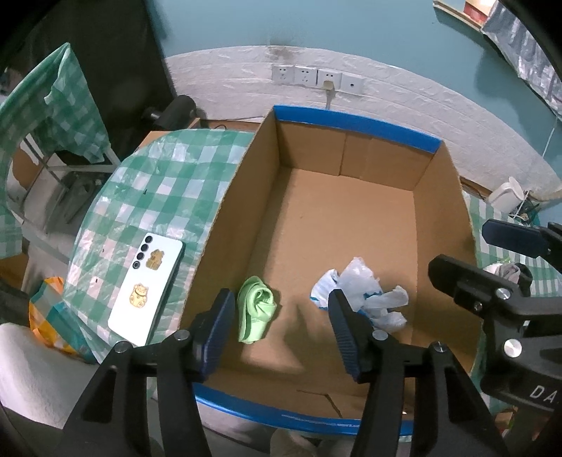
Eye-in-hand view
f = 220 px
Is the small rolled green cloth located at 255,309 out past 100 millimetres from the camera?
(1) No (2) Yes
2
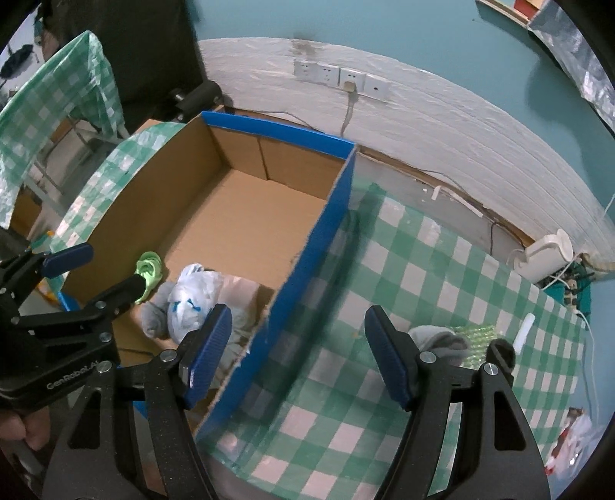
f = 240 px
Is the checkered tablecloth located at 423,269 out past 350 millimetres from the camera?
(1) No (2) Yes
1
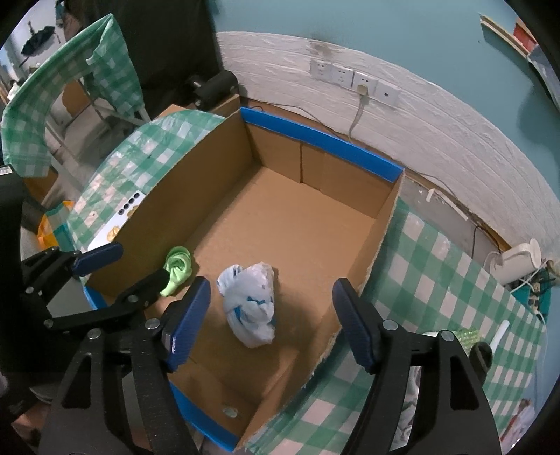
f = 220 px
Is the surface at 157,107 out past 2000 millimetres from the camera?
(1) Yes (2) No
2
